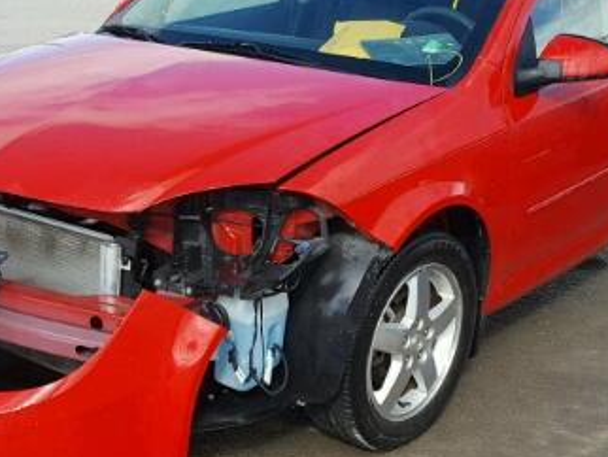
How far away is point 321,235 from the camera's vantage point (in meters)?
3.57

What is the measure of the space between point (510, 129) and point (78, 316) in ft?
5.30

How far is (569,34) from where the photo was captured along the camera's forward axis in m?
4.38

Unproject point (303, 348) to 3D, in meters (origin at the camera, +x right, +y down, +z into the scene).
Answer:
(0.00, 0.34, 3.57)

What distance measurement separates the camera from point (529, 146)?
4254mm

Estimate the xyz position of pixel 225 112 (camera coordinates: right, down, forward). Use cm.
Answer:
(-23, -34, 364)

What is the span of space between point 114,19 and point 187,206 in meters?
1.68

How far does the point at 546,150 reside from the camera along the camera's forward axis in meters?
4.37

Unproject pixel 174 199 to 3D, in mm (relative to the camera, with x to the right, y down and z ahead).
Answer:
(-350, -79, 3379)

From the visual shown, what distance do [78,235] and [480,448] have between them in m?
1.52

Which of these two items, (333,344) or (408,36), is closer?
(333,344)

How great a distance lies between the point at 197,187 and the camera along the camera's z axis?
3298mm

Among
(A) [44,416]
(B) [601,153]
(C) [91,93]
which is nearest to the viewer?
(A) [44,416]

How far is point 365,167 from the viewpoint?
356 centimetres

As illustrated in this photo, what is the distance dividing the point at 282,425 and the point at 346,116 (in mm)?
1066

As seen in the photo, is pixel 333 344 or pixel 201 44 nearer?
pixel 333 344

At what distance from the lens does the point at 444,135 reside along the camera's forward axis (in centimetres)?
385

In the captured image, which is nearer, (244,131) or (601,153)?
(244,131)

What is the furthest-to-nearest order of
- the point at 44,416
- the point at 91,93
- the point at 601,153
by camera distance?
the point at 601,153 > the point at 91,93 > the point at 44,416

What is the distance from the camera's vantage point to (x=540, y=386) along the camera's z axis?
4611 millimetres

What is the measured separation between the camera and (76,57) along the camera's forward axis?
13.9 feet

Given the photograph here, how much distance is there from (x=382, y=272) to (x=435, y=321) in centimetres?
49

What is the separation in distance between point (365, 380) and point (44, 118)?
3.98 feet
